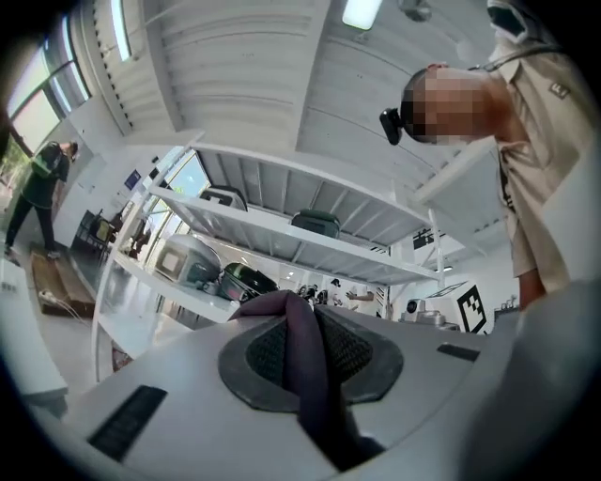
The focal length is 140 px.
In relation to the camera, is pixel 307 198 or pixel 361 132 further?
pixel 361 132

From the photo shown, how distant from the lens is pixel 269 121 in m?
1.470

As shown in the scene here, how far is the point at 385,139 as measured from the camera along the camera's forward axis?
1326 mm

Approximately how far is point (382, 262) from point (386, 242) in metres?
0.862

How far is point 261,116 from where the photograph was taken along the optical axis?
4.657 feet

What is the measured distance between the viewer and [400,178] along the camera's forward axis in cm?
172.3

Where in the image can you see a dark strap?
(302,343)

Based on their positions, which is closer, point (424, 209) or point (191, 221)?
point (191, 221)

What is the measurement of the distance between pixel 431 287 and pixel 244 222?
5.261 metres

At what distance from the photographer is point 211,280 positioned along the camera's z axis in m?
0.782

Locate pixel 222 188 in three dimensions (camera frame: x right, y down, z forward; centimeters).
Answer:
(-56.0, -34.4, 86.2)

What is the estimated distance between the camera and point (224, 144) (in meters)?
1.547

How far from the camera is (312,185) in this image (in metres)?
0.947

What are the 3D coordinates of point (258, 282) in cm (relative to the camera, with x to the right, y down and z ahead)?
(-29.1, 28.1, 86.5)

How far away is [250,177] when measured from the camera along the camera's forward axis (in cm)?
100.2

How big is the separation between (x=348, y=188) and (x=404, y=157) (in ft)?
4.422

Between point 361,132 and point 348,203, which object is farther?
point 361,132

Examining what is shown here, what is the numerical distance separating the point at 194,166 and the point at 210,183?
4.991 meters
